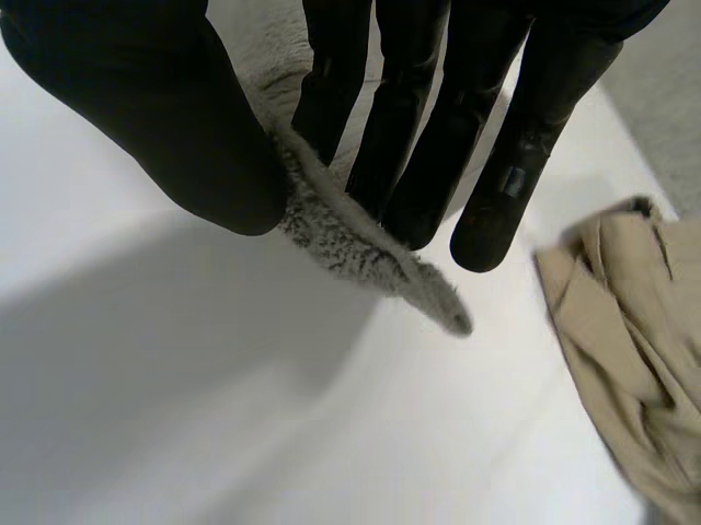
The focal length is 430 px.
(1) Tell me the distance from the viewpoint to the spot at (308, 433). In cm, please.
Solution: 20.1cm.
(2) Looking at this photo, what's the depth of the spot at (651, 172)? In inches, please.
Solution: 24.0in.
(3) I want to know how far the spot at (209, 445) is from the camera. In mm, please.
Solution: 176mm.
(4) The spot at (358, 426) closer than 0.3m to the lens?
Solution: Yes.
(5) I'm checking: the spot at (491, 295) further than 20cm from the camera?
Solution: Yes.
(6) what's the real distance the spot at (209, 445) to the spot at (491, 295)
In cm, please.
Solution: 21.2cm.
